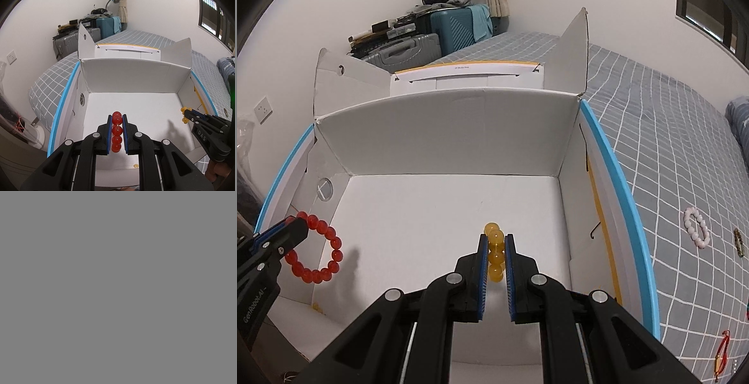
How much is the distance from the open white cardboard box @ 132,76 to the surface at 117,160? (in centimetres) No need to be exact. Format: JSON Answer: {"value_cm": 21}
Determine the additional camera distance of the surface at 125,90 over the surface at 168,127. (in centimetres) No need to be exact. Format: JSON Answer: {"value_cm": 6}
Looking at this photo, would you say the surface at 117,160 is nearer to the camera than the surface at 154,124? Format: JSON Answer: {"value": true}
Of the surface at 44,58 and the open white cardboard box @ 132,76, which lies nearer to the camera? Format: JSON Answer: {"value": "open white cardboard box @ 132,76"}
